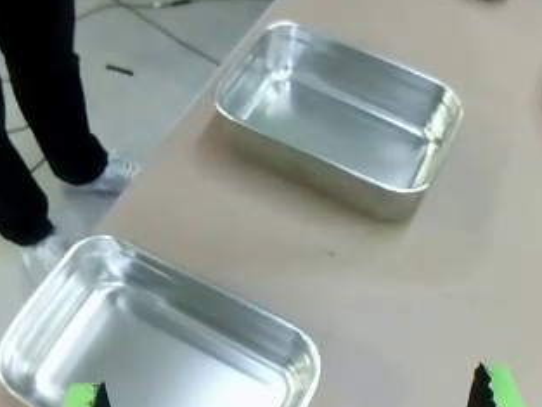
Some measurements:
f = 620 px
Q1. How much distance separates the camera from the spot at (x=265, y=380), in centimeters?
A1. Roughly 42.2 cm from the viewpoint.

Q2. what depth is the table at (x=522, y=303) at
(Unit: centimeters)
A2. Roughly 46.9 cm.

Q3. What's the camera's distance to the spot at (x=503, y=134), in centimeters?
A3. 56.5 cm or so.

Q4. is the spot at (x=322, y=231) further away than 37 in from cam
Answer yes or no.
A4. No

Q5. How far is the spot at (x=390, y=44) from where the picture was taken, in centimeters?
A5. It's roughly 61.9 cm from the lens.

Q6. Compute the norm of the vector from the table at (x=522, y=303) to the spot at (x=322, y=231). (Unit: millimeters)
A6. approx 172 mm

